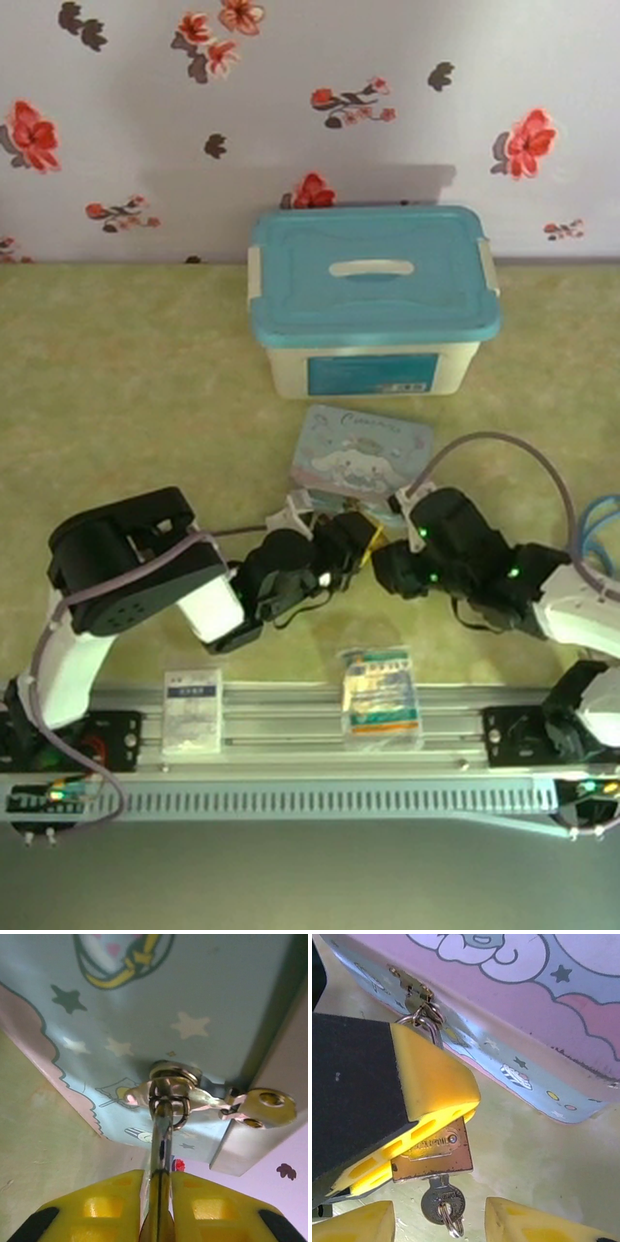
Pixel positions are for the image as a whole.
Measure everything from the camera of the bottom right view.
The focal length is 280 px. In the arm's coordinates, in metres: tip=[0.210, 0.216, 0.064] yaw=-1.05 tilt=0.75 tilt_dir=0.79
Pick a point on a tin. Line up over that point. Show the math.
Tin: pixel (545, 1026)
Where the gripper would land: (443, 1210)
Error right in the picture ≈ 0.038 m
Error up in the picture ≈ 0.053 m
Picture right, in the arm's axes = (cos(yaw), sin(yaw)) = (cos(-1.05), sin(-1.05)) = (0.498, -0.867)
Picture up, in the arm's axes = (-sin(yaw), cos(yaw)) = (0.867, 0.498)
Move = error right * picture right + error up * picture up = 0.038 * (0.498, -0.867) + 0.053 * (0.867, 0.498) = (0.065, -0.007) m
Goal = tip + move = (0.210, 0.216) + (0.065, -0.007) = (0.275, 0.209) m
Length of the move = sqrt(0.065^2 + (-0.007)^2) = 0.065 m
Lined up before moving (within 0.02 m)? 0.065 >= 0.02, so no
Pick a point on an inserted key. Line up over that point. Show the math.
Inserted key: pixel (444, 1202)
Where the gripper would land: (443, 1210)
Error right in the picture ≈ 0.000 m
Error up in the picture ≈ 0.004 m
Picture right, in the arm's axes = (cos(yaw), sin(yaw)) = (cos(-1.05), sin(-1.05)) = (0.498, -0.867)
Picture up, in the arm's axes = (-sin(yaw), cos(yaw)) = (0.867, 0.498)
Move = error right * picture right + error up * picture up = 0.000 * (0.498, -0.867) + 0.004 * (0.867, 0.498) = (0.003, 0.002) m
Goal = tip + move = (0.210, 0.216) + (0.003, 0.002) = (0.213, 0.218) m
Length of the move = sqrt(0.003^2 + 0.002^2) = 0.004 m
Lined up before moving (within 0.02 m)? 0.004 < 0.02, so yes
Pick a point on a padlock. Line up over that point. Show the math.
Padlock: pixel (436, 1154)
Where the gripper would land: (443, 1210)
Error right in the picture ≈ -0.001 m
Error up in the picture ≈ 0.020 m
Picture right, in the arm's axes = (cos(yaw), sin(yaw)) = (cos(-1.05), sin(-1.05)) = (0.498, -0.867)
Picture up, in the arm's axes = (-sin(yaw), cos(yaw)) = (0.867, 0.498)
Move = error right * picture right + error up * picture up = -0.001 * (0.498, -0.867) + 0.020 * (0.867, 0.498) = (0.017, 0.011) m
Goal = tip + move = (0.210, 0.216) + (0.017, 0.011) = (0.227, 0.227) m
Length of the move = sqrt(0.017^2 + 0.011^2) = 0.02025 m
Lined up before moving (within 0.02 m)? 0.02025 >= 0.02, so no
